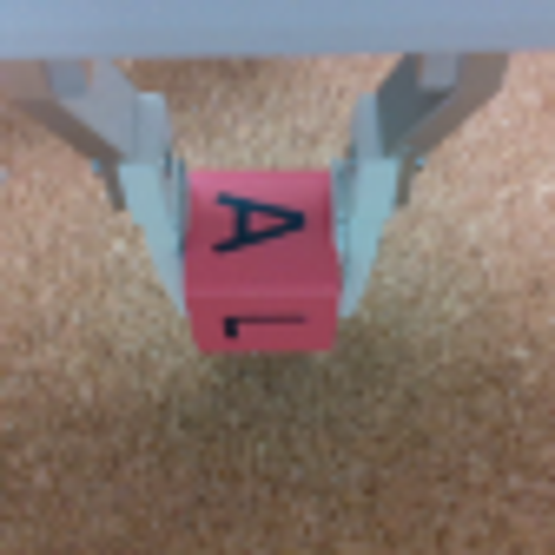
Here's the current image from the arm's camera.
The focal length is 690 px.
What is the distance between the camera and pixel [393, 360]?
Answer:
About 20.0 cm
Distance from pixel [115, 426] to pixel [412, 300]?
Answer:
About 9.3 cm
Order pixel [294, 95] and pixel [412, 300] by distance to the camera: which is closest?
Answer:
Pixel [412, 300]
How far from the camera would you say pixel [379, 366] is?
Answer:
About 20.0 cm
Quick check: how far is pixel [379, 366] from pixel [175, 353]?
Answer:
About 6.0 cm
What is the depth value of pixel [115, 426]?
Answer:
About 19.5 cm
